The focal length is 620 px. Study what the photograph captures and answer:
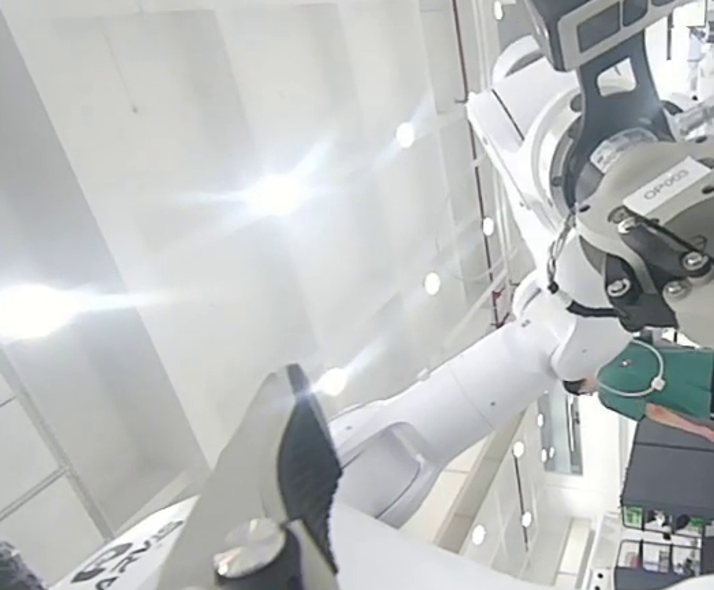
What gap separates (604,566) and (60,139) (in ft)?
18.118

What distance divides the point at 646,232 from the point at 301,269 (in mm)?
5972

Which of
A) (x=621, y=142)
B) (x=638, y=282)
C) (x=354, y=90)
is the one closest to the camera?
(x=638, y=282)

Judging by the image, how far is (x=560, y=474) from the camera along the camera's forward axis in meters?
6.132

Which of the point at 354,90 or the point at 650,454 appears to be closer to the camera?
the point at 650,454

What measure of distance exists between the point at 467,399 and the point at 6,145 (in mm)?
4774

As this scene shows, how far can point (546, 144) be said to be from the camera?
295 mm

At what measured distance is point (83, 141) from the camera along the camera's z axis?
4957 mm

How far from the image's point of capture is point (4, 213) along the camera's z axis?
189.97 inches

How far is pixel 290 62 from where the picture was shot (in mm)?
6006

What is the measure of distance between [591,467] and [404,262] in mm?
3059

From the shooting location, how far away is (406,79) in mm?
7023

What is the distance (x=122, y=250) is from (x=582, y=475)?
14.425 ft

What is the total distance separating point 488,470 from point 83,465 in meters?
3.207

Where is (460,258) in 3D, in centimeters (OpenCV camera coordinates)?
(132.7, -45.3, 785.1)

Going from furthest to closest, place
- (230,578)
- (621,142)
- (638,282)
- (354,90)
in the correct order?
(354,90) → (621,142) → (638,282) → (230,578)

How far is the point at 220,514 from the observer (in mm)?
105

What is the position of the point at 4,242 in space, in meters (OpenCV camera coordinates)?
(-1.912, -0.294, 4.824)

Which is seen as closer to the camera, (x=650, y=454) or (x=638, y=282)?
(x=638, y=282)

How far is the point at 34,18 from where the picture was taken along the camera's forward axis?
4740 mm

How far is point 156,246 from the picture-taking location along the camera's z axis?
5278mm

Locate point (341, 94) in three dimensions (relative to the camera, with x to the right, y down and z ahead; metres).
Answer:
(-0.048, -1.914, 6.445)

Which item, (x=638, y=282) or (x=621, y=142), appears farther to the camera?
(x=621, y=142)
